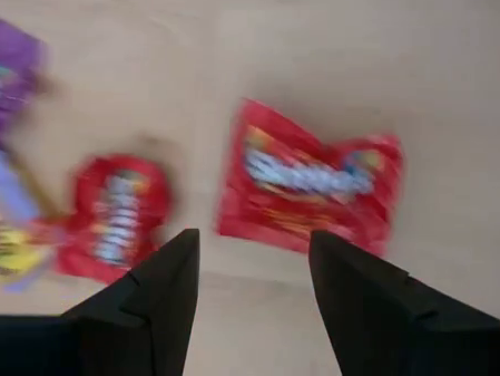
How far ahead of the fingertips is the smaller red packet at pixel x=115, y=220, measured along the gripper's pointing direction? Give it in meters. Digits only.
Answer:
0.079
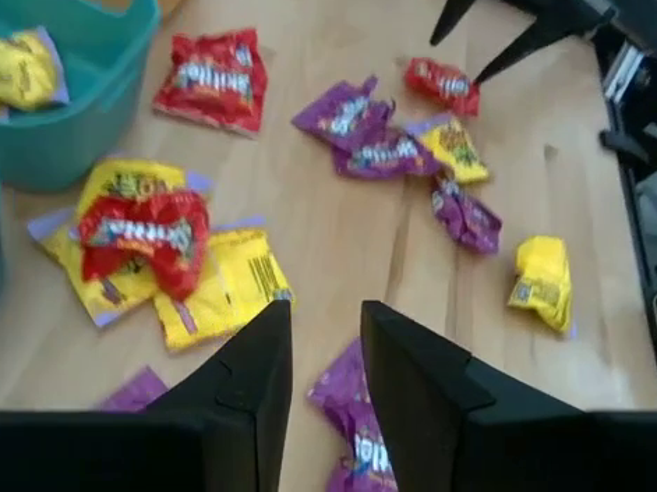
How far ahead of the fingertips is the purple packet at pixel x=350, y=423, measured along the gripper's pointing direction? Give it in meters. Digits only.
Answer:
0.106
